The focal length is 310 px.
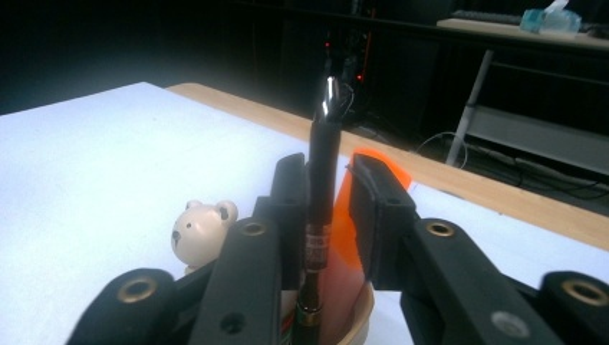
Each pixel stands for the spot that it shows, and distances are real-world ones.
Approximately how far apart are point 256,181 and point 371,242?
251mm

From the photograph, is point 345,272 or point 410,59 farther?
point 410,59

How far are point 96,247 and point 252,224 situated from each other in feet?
0.74

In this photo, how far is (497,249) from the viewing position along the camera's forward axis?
0.25 metres

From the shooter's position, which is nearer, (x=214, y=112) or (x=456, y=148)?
(x=214, y=112)

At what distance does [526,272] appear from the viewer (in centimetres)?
23.3

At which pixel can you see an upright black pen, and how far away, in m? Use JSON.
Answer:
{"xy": [323, 178], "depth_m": 0.097}

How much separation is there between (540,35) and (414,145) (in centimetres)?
82.0

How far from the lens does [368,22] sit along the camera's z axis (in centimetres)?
96.3

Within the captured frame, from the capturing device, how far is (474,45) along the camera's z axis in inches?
33.51

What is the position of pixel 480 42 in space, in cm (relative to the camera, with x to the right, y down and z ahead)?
(48.0, -35.3, 84.3)

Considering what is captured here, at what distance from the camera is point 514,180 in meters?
1.62

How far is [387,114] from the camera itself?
5.780ft

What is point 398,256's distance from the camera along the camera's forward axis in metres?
0.08

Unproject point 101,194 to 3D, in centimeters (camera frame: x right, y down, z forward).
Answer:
(-19.0, 2.1, 29.2)

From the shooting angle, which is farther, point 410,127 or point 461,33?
point 410,127

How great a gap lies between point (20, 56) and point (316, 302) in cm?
108.9

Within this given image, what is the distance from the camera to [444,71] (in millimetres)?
1431
